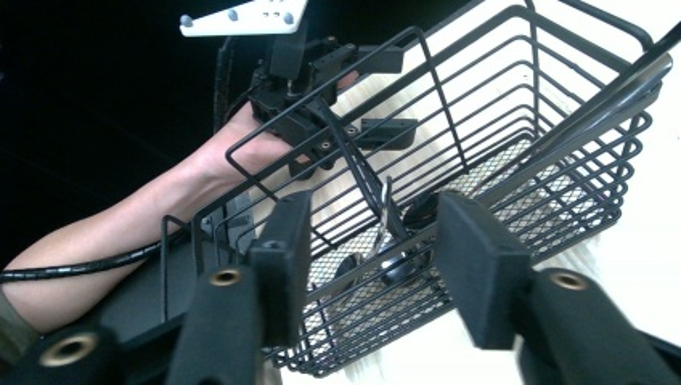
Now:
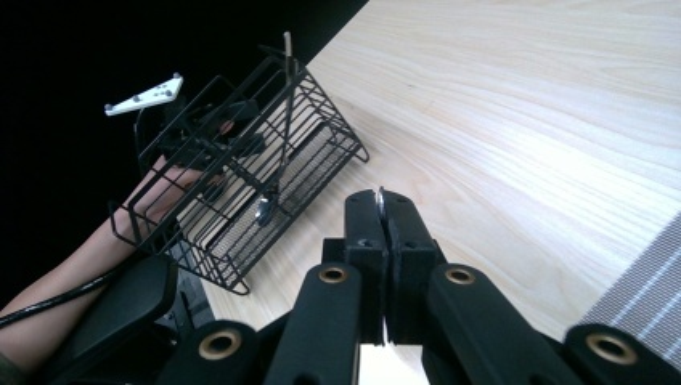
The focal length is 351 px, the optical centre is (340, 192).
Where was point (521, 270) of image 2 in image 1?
out of view
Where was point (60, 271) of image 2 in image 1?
[91, 230]
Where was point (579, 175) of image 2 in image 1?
out of view
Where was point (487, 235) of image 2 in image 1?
out of view
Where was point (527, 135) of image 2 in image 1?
out of view
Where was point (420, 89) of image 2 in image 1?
out of view
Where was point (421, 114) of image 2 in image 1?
out of view
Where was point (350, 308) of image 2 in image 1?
on the gripper
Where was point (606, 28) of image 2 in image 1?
out of view
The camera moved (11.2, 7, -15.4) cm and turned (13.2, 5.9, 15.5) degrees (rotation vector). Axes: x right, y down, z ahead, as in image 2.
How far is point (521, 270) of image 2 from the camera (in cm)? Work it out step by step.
Match in image 1: out of view, so can't triangulate
Depth ≈ 24.7 cm
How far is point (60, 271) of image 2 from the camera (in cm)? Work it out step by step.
Match in image 1: (91, 230)
Lens distortion: small
With the camera's turn undone = (91, 230) rotated by (-13.2, -5.9, -15.5) degrees = (44, 406)
Disparity in y = 406 - 271 = 135 px
Pixels from centre = 406 - 192 = 214 px
Depth = (focal length · move down - pixels from centre · move ahead) / disparity = (351 · 7 - 214 · (-15.4)) / 135 = (2457 - (-3295.6)) / 135 = 5752.6 / 135 = 42.6 cm
